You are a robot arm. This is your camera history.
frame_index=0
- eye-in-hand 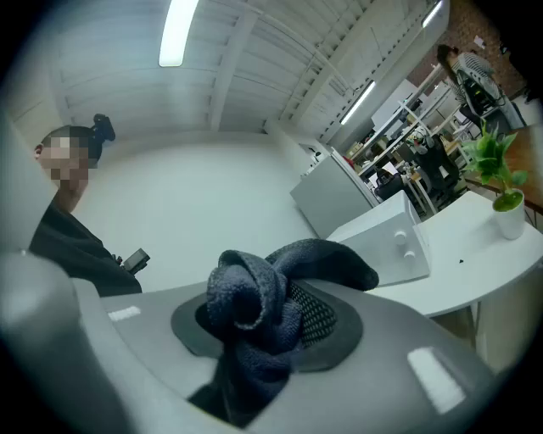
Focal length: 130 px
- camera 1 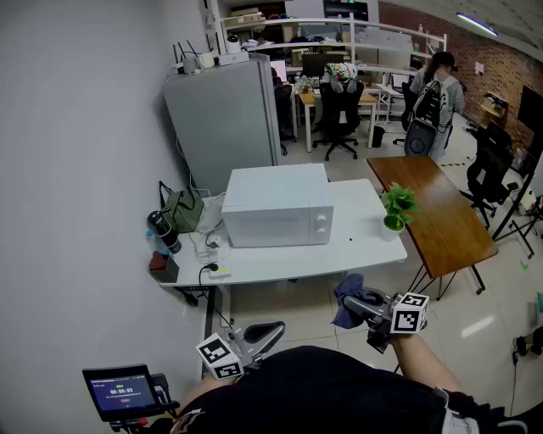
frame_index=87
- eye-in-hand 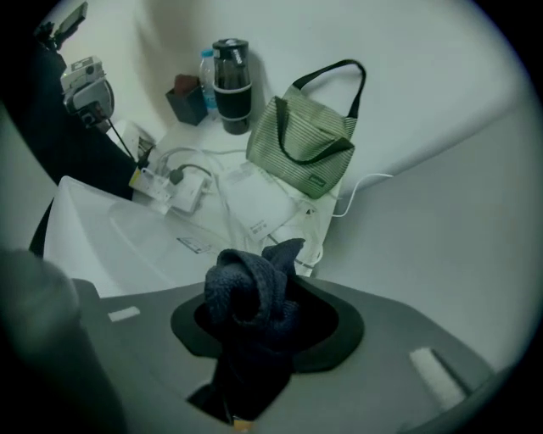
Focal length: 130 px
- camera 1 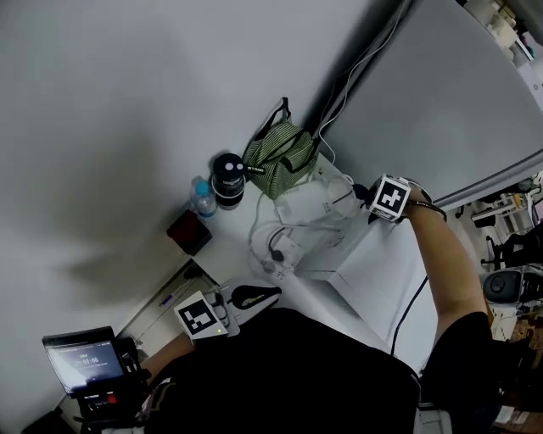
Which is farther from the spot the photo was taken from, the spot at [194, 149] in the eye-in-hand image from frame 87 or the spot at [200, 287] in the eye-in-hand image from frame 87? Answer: I think the spot at [194, 149] in the eye-in-hand image from frame 87.
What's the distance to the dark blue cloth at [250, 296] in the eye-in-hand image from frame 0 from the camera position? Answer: Roughly 70 millimeters from the viewpoint.
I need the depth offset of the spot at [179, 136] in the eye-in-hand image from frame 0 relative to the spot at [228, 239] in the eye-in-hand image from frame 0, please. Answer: My estimate is 300 millimeters.
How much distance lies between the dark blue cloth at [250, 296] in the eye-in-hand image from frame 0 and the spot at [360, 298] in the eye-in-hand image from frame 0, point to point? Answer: About 69 millimeters, straight-line.
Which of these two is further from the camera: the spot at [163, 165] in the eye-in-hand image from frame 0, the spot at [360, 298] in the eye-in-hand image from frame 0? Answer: The farther one is the spot at [163, 165] in the eye-in-hand image from frame 0.
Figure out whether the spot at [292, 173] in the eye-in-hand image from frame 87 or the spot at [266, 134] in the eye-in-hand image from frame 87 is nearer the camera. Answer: The spot at [266, 134] in the eye-in-hand image from frame 87 is closest.
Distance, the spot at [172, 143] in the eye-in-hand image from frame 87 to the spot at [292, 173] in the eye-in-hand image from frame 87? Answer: Looks like 389 millimeters.
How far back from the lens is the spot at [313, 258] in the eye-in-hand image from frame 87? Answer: 321 millimeters or so.
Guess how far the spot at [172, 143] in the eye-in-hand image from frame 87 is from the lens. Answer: The depth is 319 millimeters.
